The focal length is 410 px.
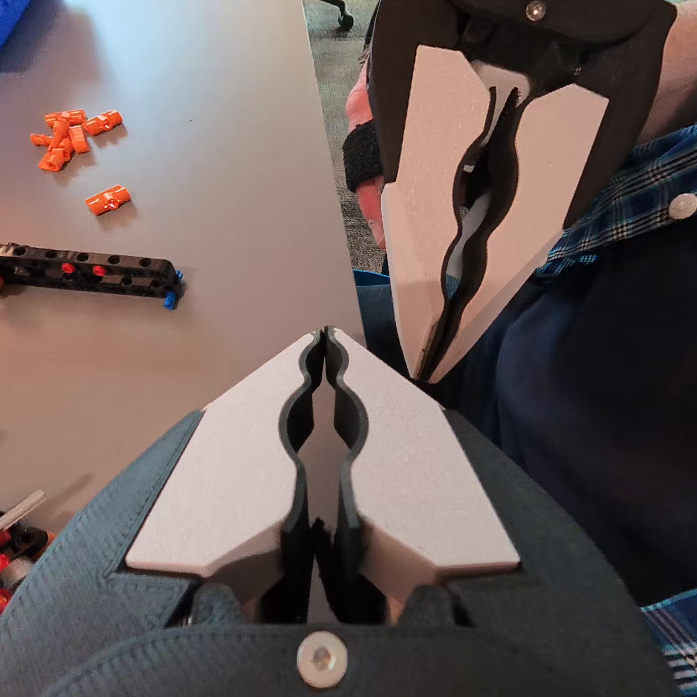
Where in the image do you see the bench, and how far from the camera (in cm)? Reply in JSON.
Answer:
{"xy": [165, 62], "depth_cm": 34.4}

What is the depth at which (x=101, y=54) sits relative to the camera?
1.125 ft

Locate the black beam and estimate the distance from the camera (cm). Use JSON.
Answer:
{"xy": [71, 270], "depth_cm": 20.4}

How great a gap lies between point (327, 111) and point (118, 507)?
1796 mm

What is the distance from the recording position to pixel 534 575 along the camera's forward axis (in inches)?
2.42

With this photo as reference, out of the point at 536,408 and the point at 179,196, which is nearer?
the point at 536,408

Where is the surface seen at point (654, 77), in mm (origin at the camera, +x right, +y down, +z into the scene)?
(94, -82, 138)

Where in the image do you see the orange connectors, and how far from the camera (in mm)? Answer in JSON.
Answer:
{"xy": [71, 137], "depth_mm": 278}

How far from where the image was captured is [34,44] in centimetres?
34.4

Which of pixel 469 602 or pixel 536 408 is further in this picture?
pixel 536 408

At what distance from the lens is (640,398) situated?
15.6cm

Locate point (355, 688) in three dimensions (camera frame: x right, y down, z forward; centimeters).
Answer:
(0.1, 3.9, 4.4)

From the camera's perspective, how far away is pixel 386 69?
131mm

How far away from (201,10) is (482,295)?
426 mm

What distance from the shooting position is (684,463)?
0.460 ft

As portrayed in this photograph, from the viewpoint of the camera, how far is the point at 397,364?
226 mm

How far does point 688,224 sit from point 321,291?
0.163 m

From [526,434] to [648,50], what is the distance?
0.142 metres

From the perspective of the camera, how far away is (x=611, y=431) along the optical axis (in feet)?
0.533

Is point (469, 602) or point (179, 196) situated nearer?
point (469, 602)
